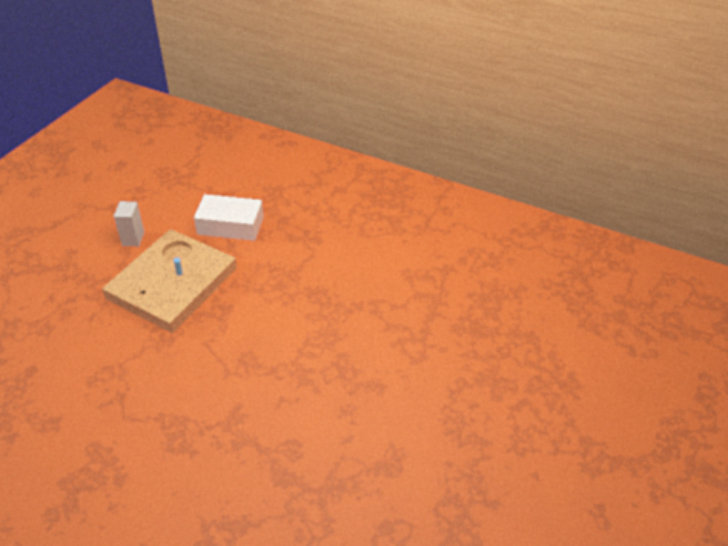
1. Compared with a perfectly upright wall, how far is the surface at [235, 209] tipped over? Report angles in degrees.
90°
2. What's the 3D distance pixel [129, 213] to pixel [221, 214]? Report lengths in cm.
12.1 cm
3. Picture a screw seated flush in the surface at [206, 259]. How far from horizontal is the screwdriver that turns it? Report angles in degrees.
90°
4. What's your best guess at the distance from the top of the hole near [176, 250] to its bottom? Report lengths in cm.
0.9 cm
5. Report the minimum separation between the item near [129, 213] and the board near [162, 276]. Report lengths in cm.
2.9 cm
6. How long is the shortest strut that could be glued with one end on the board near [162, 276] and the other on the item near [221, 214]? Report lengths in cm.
2.5 cm
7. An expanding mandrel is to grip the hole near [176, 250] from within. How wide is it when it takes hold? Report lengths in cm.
4.0 cm
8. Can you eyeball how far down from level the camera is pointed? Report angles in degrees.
45°
